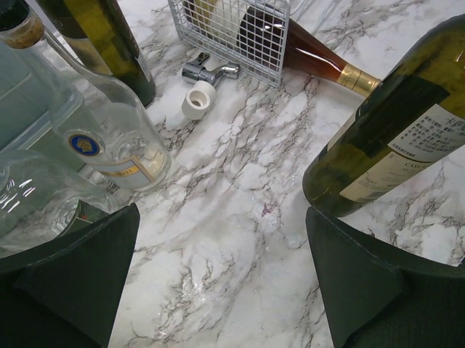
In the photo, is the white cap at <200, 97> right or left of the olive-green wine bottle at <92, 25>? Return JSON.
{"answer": "right"}
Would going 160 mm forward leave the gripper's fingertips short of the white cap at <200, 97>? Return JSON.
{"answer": true}
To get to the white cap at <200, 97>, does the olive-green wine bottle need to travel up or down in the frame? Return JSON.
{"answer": "down"}
